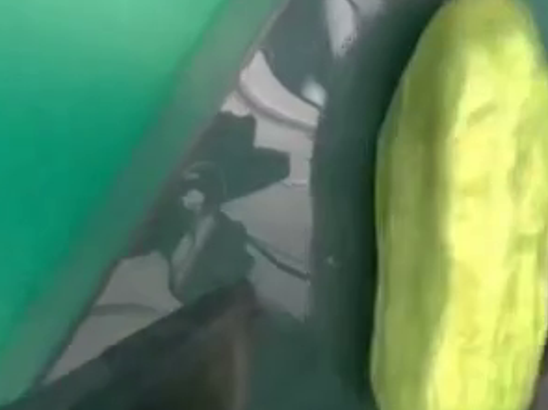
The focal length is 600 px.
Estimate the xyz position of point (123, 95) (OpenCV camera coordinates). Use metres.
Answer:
(-0.035, -0.026, 0.149)

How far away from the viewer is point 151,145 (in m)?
0.15

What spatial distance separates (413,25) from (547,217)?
0.216ft

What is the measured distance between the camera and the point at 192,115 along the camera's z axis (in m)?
0.15

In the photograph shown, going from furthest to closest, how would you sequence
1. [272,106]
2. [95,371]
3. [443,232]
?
[272,106] > [443,232] > [95,371]

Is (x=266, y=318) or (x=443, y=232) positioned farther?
(x=266, y=318)

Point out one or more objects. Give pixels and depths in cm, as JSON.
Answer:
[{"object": "green cucumber", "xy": [469, 223], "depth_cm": 13.2}]

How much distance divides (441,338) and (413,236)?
0.085 feet

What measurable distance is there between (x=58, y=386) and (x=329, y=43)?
0.11 metres

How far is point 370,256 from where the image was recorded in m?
0.17

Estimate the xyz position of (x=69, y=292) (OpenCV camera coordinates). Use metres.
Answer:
(-0.049, 0.021, 0.154)

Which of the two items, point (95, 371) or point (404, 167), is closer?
point (95, 371)

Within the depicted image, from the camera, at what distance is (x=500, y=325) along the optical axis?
0.471ft

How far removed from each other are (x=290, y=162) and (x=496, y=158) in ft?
0.18

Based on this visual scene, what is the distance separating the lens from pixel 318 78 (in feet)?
0.52

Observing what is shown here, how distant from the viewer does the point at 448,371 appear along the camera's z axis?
0.474ft

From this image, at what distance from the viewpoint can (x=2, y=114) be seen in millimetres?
143

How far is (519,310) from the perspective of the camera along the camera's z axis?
0.14 m
